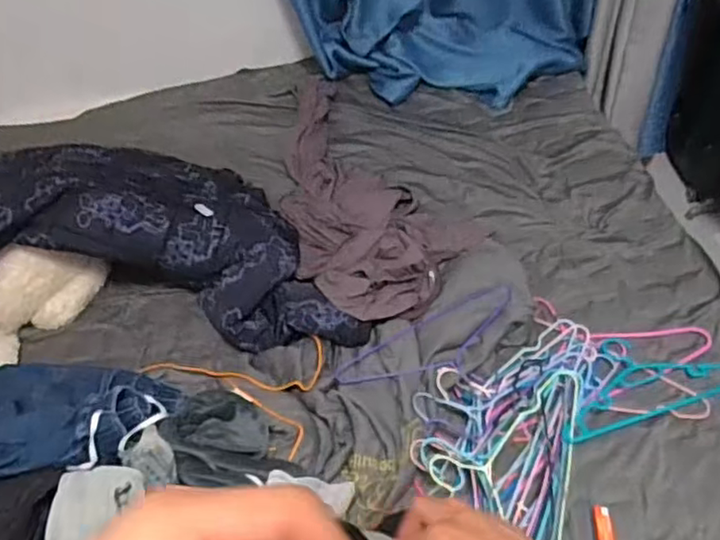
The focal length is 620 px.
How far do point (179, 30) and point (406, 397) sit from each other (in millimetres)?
1661

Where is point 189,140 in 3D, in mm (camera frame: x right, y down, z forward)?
(-496, -378, 1811)

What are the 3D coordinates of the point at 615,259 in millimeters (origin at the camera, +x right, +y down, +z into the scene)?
(525, -22, 1273)

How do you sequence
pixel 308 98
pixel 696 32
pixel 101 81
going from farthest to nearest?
pixel 101 81, pixel 696 32, pixel 308 98

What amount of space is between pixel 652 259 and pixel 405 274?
0.510 m

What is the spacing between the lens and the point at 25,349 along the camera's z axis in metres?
1.284

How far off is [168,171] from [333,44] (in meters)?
0.554

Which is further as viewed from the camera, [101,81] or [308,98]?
[101,81]

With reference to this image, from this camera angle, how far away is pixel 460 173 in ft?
4.826

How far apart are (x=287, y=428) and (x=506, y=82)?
3.515 ft

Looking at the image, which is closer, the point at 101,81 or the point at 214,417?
the point at 214,417

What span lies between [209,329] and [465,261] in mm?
545

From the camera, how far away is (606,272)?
4.143 feet

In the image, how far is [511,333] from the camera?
3.788ft

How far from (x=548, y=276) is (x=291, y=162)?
0.636m

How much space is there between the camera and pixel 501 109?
158.4 centimetres

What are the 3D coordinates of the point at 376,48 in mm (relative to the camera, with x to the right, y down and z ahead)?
(44, -580, 1626)

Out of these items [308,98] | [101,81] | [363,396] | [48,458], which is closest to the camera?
[48,458]

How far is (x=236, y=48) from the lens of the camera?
88.75 inches

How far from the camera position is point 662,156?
204.0 cm

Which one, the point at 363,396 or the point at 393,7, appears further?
the point at 393,7

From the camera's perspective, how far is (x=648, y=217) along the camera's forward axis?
4.195 feet

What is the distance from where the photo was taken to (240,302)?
1.208m
